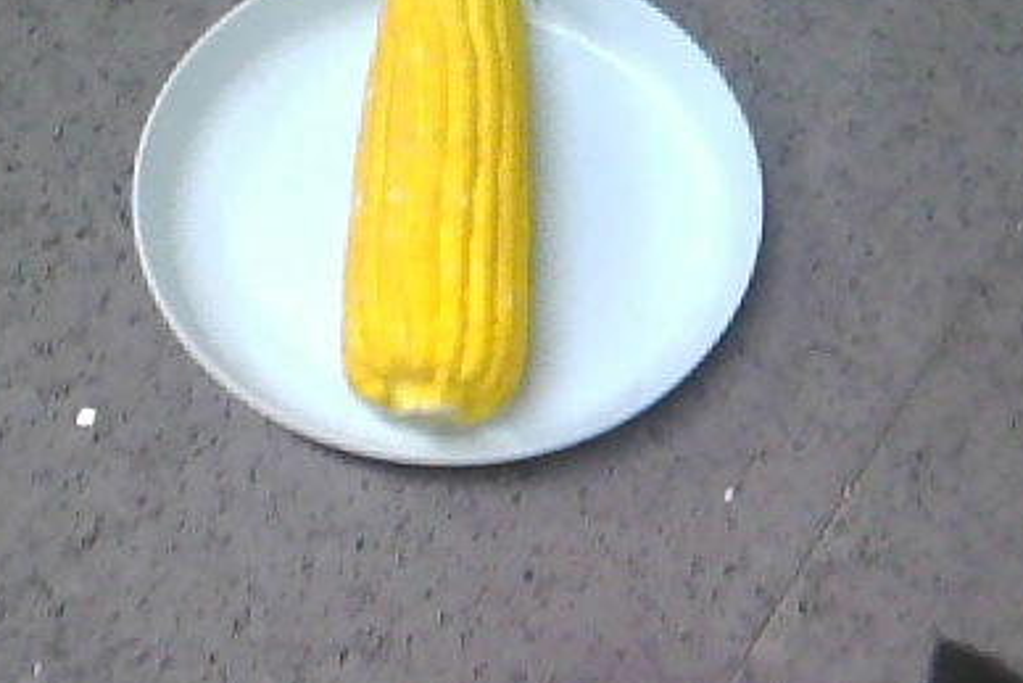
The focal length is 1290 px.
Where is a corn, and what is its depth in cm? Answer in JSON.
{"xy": [441, 193], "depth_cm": 34.7}
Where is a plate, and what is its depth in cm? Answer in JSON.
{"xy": [647, 167], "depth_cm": 40.8}
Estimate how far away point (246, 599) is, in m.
0.349
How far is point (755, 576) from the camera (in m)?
0.361
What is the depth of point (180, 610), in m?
0.347
